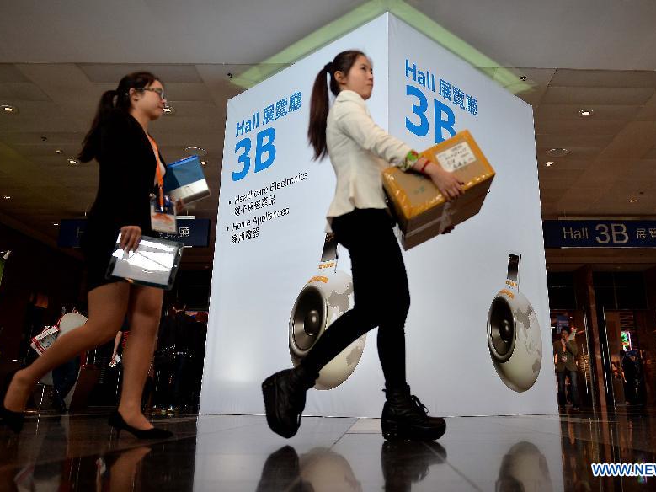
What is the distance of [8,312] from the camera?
32.5ft

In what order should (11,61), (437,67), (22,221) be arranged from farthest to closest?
(22,221), (11,61), (437,67)

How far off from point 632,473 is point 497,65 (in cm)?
438

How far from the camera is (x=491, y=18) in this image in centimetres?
414

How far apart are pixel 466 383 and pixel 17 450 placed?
257 cm

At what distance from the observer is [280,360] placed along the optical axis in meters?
3.42

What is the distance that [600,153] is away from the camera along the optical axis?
6.91 metres

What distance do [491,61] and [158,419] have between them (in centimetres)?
392

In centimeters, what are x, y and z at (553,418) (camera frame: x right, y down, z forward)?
(140, 107, 324)

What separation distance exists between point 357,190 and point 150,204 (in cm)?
69

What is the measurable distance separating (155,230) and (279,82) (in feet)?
9.01

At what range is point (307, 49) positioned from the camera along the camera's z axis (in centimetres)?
457

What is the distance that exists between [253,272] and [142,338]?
76.4 inches

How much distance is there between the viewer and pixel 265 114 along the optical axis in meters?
4.16

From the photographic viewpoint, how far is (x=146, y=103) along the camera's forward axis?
1.93 m

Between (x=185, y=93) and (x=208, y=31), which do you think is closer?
(x=208, y=31)

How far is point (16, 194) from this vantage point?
28.6ft

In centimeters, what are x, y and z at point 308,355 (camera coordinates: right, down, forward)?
(-6, 33, 160)

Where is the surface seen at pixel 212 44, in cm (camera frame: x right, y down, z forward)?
(-99, -174, 461)

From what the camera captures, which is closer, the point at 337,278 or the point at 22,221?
the point at 337,278

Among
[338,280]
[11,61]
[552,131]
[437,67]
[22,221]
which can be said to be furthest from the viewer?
[22,221]

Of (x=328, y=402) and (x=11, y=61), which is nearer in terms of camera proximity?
(x=328, y=402)

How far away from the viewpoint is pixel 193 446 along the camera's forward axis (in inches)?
56.9
